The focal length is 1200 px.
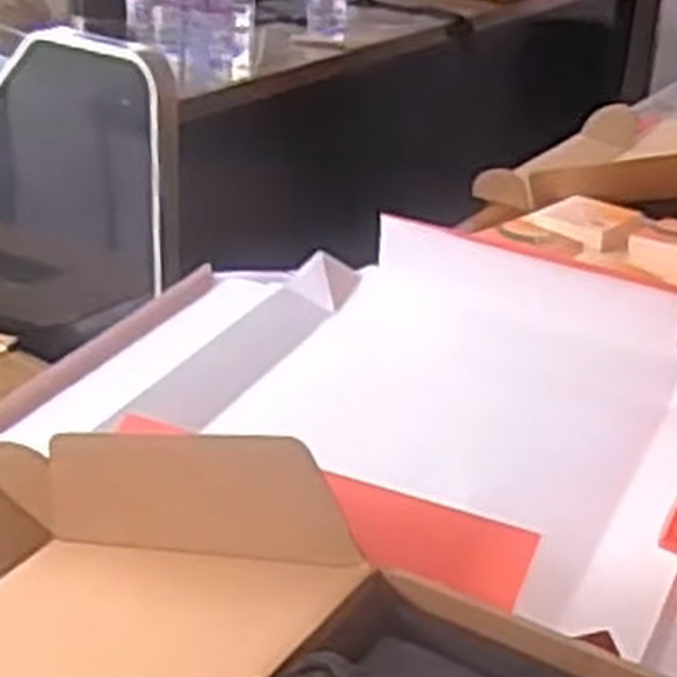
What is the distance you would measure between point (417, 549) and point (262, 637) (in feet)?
0.346

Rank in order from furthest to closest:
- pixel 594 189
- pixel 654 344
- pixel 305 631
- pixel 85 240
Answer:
pixel 85 240 → pixel 594 189 → pixel 654 344 → pixel 305 631

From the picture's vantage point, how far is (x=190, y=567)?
70.3 centimetres

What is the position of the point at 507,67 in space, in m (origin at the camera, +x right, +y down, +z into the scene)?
(0.404, -0.643, 2.861)

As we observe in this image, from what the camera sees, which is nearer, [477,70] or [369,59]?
[369,59]

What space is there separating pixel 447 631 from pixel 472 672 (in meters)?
0.028

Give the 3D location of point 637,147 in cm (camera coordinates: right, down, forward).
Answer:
(43.7, -27.8, 173.8)

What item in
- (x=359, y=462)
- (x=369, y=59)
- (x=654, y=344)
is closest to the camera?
(x=359, y=462)

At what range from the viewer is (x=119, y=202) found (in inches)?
105.38

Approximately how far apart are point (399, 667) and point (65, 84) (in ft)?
7.526

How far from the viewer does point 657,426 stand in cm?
97.8

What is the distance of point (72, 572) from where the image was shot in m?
0.732

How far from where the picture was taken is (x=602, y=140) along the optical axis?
1.772m

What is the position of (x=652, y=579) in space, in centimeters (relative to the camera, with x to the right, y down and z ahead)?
(21.0, 16.1, 78.0)

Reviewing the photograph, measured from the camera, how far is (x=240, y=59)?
1.675 meters

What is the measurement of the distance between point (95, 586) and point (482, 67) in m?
2.354

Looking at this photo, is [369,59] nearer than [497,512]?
No

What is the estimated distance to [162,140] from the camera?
1.448 metres

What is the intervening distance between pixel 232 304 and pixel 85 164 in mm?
1710

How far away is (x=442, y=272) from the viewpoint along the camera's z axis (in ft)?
3.625

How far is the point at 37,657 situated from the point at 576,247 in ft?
2.451

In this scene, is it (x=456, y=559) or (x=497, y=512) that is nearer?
(x=456, y=559)

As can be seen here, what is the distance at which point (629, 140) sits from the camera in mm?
1750
